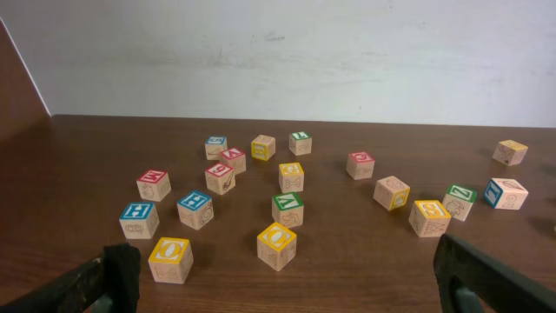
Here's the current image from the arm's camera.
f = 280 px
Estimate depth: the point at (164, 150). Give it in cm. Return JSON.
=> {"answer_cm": 51.5}
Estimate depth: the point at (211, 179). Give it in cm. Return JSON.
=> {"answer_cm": 40.4}
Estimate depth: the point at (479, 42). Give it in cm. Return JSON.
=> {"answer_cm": 54.0}
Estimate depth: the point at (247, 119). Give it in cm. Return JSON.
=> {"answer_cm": 64.1}
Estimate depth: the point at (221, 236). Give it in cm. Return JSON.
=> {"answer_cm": 33.4}
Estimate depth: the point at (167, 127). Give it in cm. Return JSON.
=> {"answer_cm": 60.2}
